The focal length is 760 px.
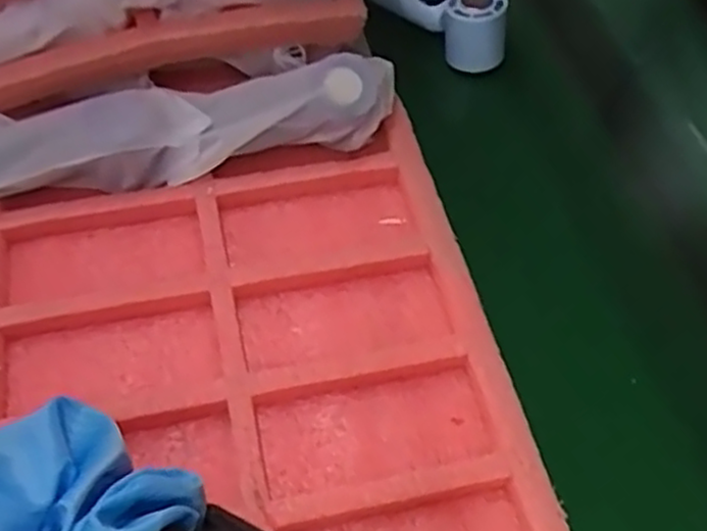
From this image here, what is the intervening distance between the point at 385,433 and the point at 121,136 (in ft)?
0.906

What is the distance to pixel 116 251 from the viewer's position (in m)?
0.558

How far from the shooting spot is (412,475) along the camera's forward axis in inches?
17.61

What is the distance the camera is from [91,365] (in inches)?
19.87

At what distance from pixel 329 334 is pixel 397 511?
0.130 meters

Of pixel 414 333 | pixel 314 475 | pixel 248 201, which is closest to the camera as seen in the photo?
pixel 314 475

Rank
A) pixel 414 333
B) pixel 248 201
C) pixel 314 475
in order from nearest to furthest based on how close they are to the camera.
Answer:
pixel 314 475 < pixel 414 333 < pixel 248 201

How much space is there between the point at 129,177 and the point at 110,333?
118 mm

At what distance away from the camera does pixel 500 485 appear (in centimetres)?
45.4

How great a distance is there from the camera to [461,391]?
19.27 inches

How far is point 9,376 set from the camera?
494 millimetres

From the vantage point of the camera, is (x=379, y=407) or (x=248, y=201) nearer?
(x=379, y=407)

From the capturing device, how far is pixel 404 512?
44.9 cm

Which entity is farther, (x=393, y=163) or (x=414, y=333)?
(x=393, y=163)

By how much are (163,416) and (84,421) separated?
79 millimetres

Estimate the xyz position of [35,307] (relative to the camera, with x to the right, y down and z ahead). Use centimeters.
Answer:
(-21.4, 2.8, 50.7)

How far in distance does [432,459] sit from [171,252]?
0.240 meters

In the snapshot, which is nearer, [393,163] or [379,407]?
[379,407]

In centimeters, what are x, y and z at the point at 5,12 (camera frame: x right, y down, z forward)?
(-24.6, -17.9, 53.2)

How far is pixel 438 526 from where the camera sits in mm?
449

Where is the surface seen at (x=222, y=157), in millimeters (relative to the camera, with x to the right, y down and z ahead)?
(-98, -81, 567)

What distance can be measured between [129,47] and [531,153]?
1.337 ft

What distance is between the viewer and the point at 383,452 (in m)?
0.465
